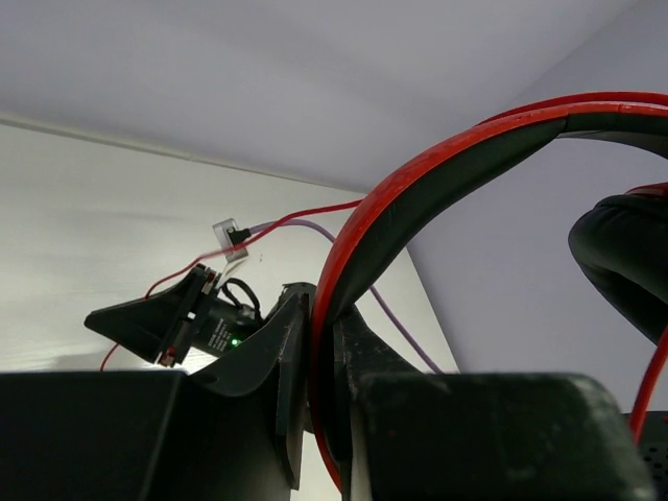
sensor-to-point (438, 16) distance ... 0.61m
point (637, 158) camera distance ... 0.71m
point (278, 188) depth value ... 0.82m
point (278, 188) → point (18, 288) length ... 0.47m
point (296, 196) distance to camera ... 0.85m
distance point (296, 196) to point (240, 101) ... 0.25m
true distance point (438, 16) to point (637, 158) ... 0.43m
